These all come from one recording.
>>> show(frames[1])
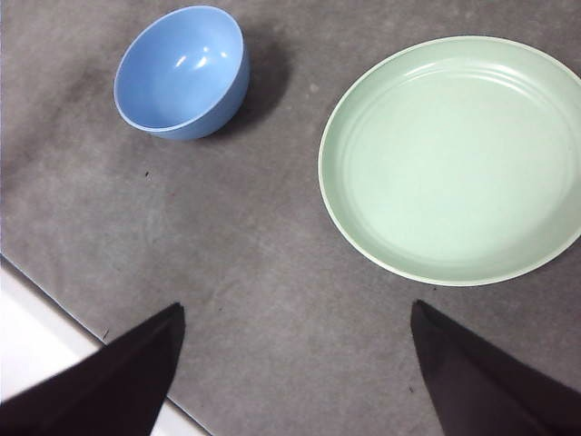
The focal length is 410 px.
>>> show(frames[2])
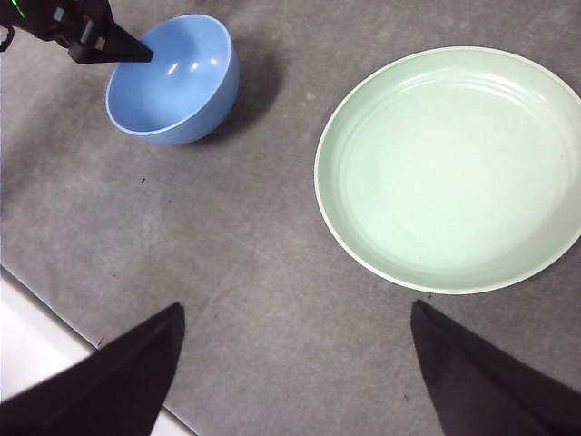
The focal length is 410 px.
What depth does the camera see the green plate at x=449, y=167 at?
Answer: 32.3 cm
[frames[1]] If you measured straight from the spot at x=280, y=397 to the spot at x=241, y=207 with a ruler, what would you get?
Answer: 16.2 cm
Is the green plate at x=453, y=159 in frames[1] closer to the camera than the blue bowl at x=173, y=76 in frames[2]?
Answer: yes
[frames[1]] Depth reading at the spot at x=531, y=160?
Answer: 30.1 cm
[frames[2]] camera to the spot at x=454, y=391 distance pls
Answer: 9.6 cm
